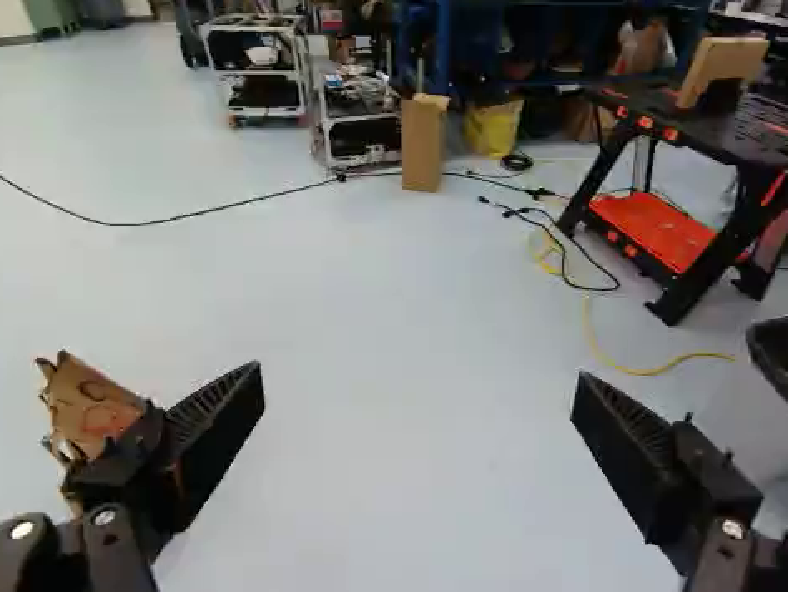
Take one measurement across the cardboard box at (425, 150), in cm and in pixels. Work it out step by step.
Physical size ≈ 48.6 cm
Opposite edges: (425, 95), (425, 190)
Size in pixels = 190 − 95 = 95 px
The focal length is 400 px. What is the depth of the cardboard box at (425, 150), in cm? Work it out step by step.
Depth = focal length × physical size / size in pixels = 400 × 48.6 / 95 = 204.6 cm
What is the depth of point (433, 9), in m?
2.463
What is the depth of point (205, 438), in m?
0.134
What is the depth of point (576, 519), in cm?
95.2
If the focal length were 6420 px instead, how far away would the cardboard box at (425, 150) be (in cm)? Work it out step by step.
Depth = focal length × physical size / size in pixels = 6420 × 48.6 / 95 = 3284.3 cm
